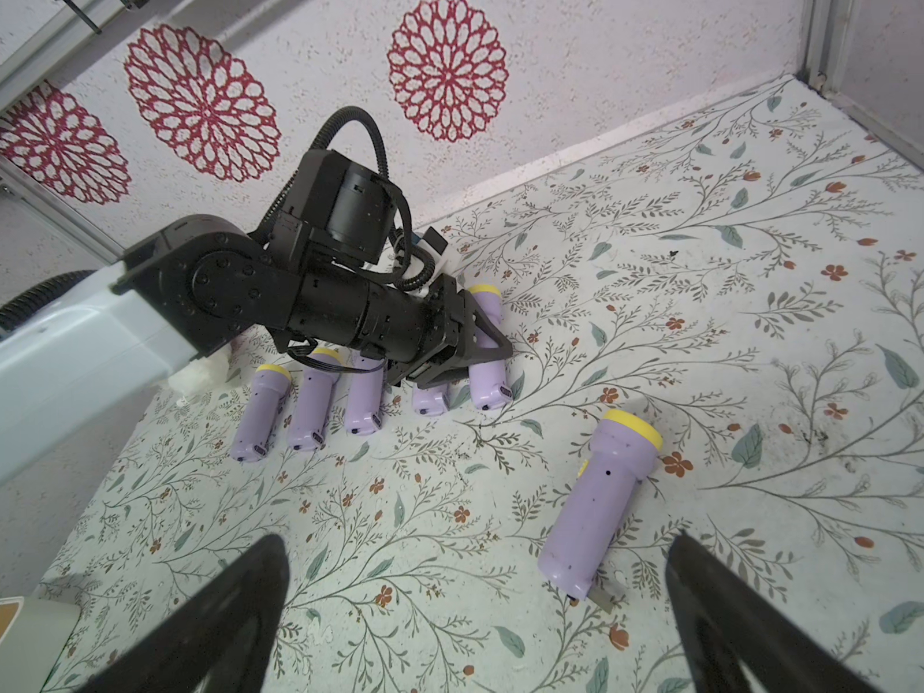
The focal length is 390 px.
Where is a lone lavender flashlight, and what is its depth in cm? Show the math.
Location: (600, 509)
Edge pixels: (553, 584), (640, 418)
Span in the image = √((640 − 553)² + (584 − 418)²) = 187 px
Actual span ≈ 12.1 cm
Depth = focal length × actual span ÷ span in the image = 390 × 12.1 ÷ 187 = 25.2 cm
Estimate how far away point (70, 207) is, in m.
0.702
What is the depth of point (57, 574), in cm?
53.8
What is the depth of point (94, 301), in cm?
19.2
